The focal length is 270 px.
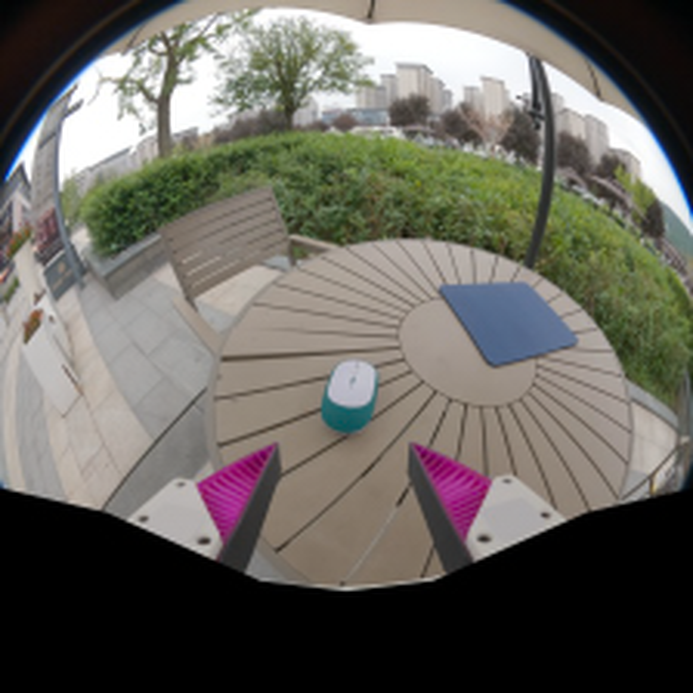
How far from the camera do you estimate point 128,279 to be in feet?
6.476

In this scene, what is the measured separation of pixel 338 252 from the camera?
0.620 meters

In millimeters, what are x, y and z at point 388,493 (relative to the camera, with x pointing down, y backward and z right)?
(148, -240, 41)

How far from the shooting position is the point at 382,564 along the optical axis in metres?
0.184

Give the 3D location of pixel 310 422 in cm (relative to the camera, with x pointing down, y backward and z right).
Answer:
(8.9, -30.3, -4.2)

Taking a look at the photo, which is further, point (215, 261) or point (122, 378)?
point (122, 378)

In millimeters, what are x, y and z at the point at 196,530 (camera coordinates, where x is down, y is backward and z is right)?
(62, -63, -50)

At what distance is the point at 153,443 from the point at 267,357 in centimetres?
115.5

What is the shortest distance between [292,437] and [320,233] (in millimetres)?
2136

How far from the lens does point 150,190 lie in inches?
76.17

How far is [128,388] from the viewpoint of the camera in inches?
48.85

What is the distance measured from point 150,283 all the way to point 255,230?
6.892 ft

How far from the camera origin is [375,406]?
1.038 ft

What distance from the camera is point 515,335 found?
0.396 m

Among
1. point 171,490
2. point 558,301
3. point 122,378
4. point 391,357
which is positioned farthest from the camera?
point 122,378

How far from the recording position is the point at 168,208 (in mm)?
2254

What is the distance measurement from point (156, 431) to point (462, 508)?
4.808ft

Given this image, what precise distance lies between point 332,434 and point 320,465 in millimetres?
40

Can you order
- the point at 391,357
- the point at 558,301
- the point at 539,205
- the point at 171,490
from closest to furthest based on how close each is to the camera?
the point at 171,490 → the point at 391,357 → the point at 558,301 → the point at 539,205

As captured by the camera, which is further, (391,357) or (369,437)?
(391,357)

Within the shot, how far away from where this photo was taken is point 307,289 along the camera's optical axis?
1.653 ft

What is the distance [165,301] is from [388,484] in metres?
2.331

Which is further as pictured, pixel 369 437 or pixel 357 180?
pixel 357 180
